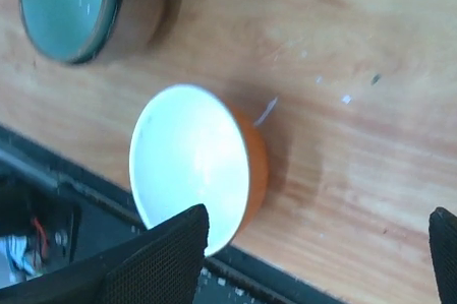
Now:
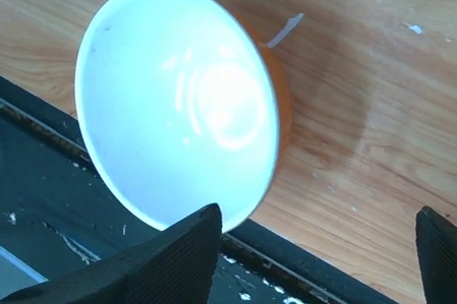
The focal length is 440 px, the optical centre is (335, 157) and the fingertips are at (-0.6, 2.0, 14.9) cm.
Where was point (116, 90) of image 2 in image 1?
[155, 161]
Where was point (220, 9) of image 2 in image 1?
[212, 98]
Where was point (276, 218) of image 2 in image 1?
[269, 250]
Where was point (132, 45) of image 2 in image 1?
[166, 130]
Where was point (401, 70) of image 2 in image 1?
[340, 128]
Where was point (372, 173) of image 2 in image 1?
[330, 205]
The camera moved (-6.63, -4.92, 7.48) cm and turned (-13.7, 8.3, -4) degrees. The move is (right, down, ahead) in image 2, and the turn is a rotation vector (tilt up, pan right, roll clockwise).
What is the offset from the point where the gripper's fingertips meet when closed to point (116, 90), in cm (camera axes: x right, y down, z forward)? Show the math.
Same point in image 1: (155, 161)
Lens distortion: small
With the camera's turn undone = (155, 161) rotated by (13.7, -8.3, 4) degrees = (72, 33)
Shift in y = 33 - 90 = -57 px
Pixels from centre = 33 - 157 = -124 px
Depth = (focal length * move down - pixels from centre * move ahead) / shift = (440 * (-4.92) - (-124) * 7.48) / (-57) = (-2164.8 - (-927.52)) / (-57) = -1237.28 / (-57) = 21.7 cm
Right of the camera = (x - centre x) * depth / focal length = (116 - 335) * 21.7 / 440 = -10.8 cm
Down from the camera = (y - centre y) * depth / focal length = (90 - 157) * 21.7 / 440 = -3.3 cm
Offset = (right, down, depth) - fingertips = (-10.8, -3.3, 21.7) - (-0.6, 2.0, 14.9) = (-10.2, -5.3, 6.8) cm
Between the fingers? no
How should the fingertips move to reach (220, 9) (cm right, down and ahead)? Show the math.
Same point in image 1: (212, 98)
Lens distortion: small
With the camera's turn undone = (212, 98) rotated by (13.7, -8.3, 4) degrees = (137, -34)
Shift in x = 137 - 220 = -83 px
Pixels from centre = 137 - 335 = -198 px
Depth = (focal length * move right - pixels from centre * move ahead) / shift = (440 * (-6.63) - (-198) * 7.48) / (-83) = (-2917.2 - (-1481.04)) / (-83) = -1436.16 / (-83) = 17.3 cm
Right of the camera = (x - centre x) * depth / focal length = (220 - 335) * 17.3 / 440 = -4.5 cm
Down from the camera = (y - centre y) * depth / focal length = (9 - 157) * 17.3 / 440 = -5.8 cm
Offset = (right, down, depth) - fingertips = (-4.5, -5.8, 17.3) - (-0.6, 2.0, 14.9) = (-3.9, -7.8, 2.4) cm
Between the fingers? no
